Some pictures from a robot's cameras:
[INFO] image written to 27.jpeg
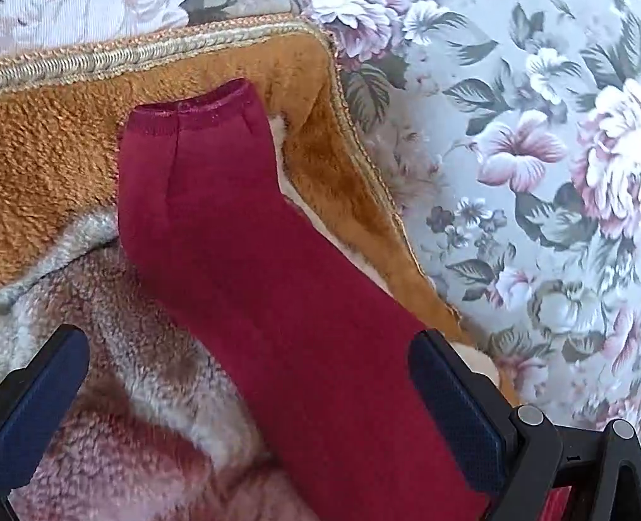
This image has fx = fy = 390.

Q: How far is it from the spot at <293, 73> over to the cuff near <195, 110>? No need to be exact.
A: approx. 0.09 m
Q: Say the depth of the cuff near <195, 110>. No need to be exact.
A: approx. 0.14 m
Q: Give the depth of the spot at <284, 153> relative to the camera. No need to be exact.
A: approx. 0.25 m
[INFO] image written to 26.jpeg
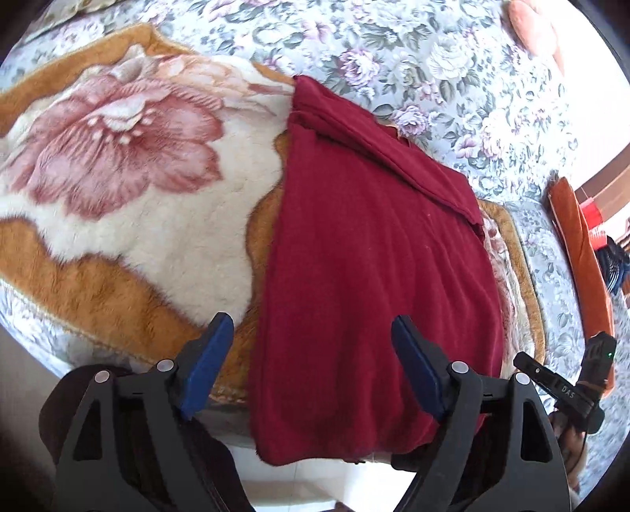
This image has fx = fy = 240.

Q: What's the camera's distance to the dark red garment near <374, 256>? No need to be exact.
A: approx. 0.21 m
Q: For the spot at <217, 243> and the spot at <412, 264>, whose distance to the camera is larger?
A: the spot at <412, 264>
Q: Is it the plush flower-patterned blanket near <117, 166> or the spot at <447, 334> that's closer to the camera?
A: the plush flower-patterned blanket near <117, 166>
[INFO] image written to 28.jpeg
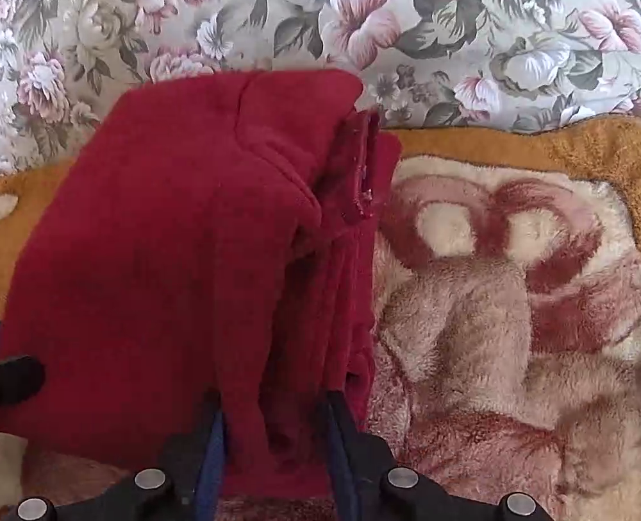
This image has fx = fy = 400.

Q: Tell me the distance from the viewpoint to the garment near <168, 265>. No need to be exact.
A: approx. 0.14 m
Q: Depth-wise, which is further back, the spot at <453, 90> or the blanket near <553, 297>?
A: the spot at <453, 90>
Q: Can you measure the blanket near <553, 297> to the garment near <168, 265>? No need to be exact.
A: approx. 0.18 m
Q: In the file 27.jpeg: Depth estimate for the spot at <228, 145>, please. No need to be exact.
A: approx. 0.15 m
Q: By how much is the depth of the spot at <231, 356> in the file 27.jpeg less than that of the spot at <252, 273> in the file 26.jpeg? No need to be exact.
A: 0.03 m
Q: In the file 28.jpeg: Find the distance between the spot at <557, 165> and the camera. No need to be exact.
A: approx. 0.25 m
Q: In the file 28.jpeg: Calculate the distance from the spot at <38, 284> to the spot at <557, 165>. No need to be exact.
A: approx. 0.33 m
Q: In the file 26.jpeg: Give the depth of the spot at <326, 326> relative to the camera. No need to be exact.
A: approx. 0.17 m
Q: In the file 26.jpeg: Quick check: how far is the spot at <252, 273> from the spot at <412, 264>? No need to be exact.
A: approx. 0.16 m
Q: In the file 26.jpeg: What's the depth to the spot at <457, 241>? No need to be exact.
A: approx. 0.30 m
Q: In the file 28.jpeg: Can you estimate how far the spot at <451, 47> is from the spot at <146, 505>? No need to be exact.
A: approx. 0.31 m
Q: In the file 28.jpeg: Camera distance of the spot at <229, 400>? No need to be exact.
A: approx. 0.10 m
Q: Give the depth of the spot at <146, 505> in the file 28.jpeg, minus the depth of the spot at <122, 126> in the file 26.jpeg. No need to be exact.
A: -0.09 m
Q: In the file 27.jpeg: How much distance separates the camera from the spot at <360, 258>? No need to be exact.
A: approx. 0.25 m
